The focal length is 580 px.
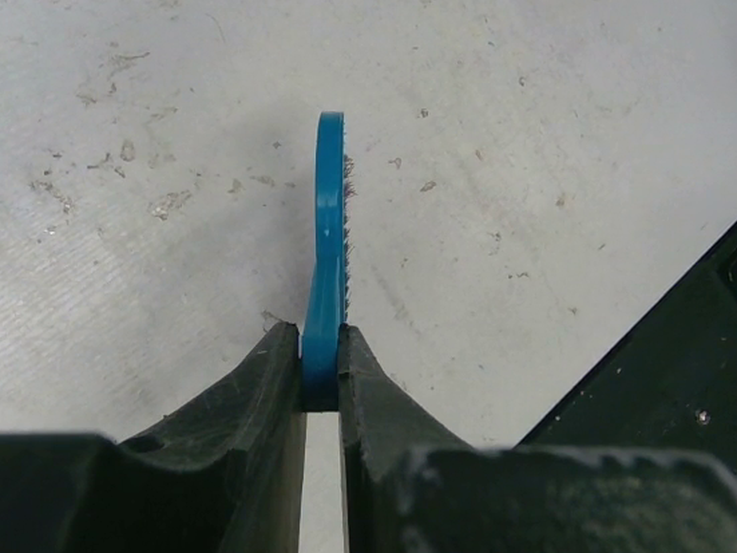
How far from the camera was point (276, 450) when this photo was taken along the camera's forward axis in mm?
97

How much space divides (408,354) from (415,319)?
20mm

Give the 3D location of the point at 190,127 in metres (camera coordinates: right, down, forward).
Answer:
(-0.092, -0.076, 0.293)

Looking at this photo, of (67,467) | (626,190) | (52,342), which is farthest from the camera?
(626,190)

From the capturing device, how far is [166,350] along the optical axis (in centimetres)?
27.9

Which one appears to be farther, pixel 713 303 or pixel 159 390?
pixel 713 303

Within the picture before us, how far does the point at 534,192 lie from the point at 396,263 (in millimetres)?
109

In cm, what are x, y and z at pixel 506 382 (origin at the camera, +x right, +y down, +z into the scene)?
(8.2, 6.3, 35.3)

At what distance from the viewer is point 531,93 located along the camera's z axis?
14.94 inches

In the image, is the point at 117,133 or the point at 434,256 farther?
the point at 434,256

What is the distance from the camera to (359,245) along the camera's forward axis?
323 millimetres

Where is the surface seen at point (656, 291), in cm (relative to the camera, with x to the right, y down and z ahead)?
(19.7, 1.0, 40.5)

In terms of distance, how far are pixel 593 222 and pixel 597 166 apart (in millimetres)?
39

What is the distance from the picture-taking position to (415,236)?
0.337 m

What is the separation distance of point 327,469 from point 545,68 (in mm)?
287

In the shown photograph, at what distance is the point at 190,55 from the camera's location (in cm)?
29.6

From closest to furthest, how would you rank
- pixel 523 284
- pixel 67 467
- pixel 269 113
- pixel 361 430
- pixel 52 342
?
pixel 67 467 → pixel 361 430 → pixel 52 342 → pixel 269 113 → pixel 523 284

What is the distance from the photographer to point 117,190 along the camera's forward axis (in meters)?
0.276

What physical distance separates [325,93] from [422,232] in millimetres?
96

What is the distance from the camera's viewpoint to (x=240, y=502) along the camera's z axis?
6.8cm

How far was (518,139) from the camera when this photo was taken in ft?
1.221

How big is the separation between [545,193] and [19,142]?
0.984ft
